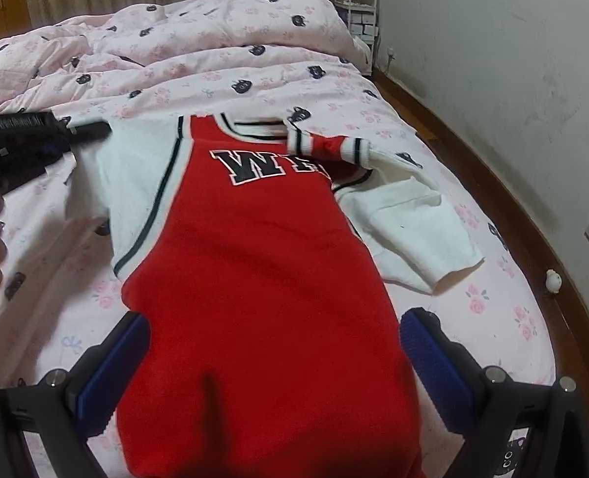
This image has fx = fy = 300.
Q1. Which object, the surface at (125, 333) or the bunched pink duvet @ (208, 55), has more distance to the camera?
A1. The bunched pink duvet @ (208, 55)

Q2. depth of the red jersey @ (254, 266)
A2. 18.2 centimeters

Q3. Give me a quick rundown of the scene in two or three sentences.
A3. A red and white garment with lettering on the chest is laid out on a bed with pale pink floral bedding. Two gripper fingers with dark blue pads come in from the bottom corners, and part of another black gripper reaches in from the left, at the white sleeve. A plain light wall and a strip of brown floor are on the right.

Q4. Not the pixel distance, the real one: how far is the bunched pink duvet @ (208, 55) from the red jersey @ (254, 266)?
A4. 44.4 centimeters

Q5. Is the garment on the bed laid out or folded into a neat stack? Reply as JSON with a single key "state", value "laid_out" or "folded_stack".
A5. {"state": "laid_out"}

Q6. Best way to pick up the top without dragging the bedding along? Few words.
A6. Pinch only the garment fabric, lift slowly

Q7. What's the camera's distance to the pink floral bedspread @ (95, 287)?
A7. 20.4 centimeters

